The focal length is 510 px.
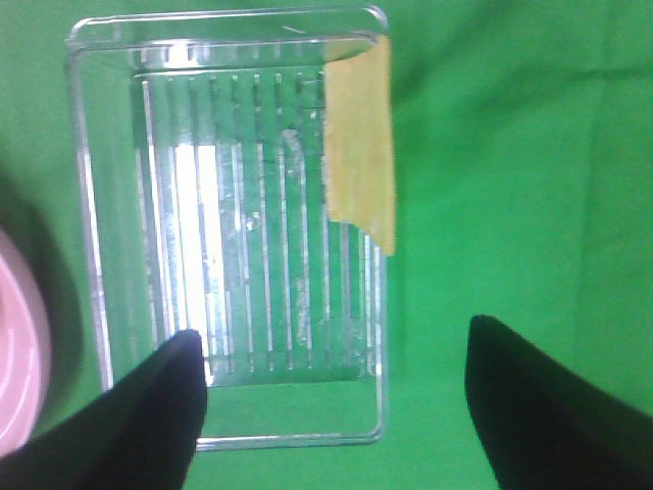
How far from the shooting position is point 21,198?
0.275 metres

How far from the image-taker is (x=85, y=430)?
0.077 meters

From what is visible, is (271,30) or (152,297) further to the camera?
(152,297)

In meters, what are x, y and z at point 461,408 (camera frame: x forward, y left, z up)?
(0.295, -0.077, -0.105)

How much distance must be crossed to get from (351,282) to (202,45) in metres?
0.141

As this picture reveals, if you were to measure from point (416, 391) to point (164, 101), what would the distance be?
0.692 feet

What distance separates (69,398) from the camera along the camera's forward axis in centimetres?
29.5

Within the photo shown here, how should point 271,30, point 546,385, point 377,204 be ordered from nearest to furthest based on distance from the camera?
point 546,385 < point 377,204 < point 271,30

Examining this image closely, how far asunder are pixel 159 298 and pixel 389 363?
0.438 feet

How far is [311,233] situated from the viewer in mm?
276

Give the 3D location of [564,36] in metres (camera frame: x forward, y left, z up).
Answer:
(0.259, -0.120, 0.096)

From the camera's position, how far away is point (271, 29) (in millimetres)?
249

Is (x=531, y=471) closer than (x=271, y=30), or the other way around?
(x=531, y=471)

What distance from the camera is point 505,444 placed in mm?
99

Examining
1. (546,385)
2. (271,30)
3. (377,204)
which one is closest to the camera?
(546,385)

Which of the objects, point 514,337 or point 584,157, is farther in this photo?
point 584,157

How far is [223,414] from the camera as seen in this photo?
29.6 centimetres

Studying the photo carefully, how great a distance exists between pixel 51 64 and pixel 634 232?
31.8cm

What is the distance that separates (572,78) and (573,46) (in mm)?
15

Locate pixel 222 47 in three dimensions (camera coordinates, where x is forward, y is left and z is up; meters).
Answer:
(0.249, 0.051, 0.087)

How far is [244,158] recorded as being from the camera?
27.0 centimetres

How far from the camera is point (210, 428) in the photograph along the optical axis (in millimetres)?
297

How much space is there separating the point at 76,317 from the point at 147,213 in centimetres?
7.3
